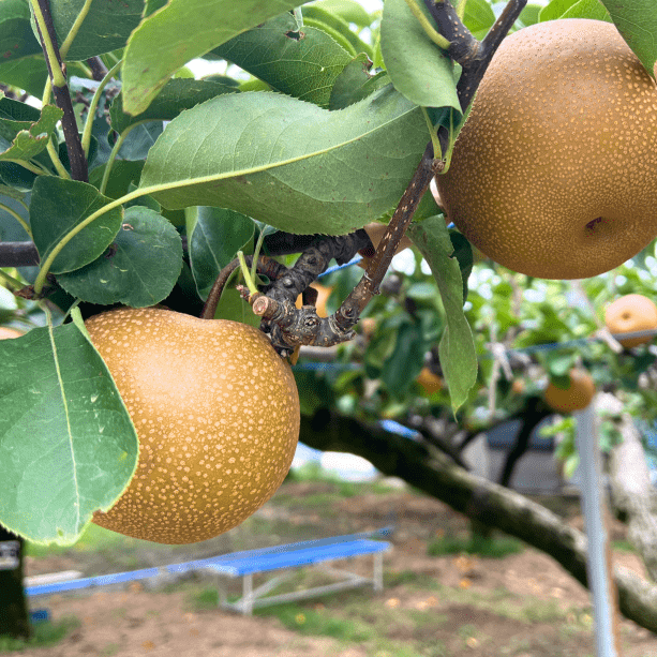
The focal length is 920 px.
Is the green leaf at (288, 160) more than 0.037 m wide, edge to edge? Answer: yes
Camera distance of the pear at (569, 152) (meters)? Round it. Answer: approximately 0.39 m
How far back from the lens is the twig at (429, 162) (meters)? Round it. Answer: approximately 0.35 m
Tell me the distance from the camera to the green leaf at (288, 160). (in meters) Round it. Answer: approximately 0.35 m
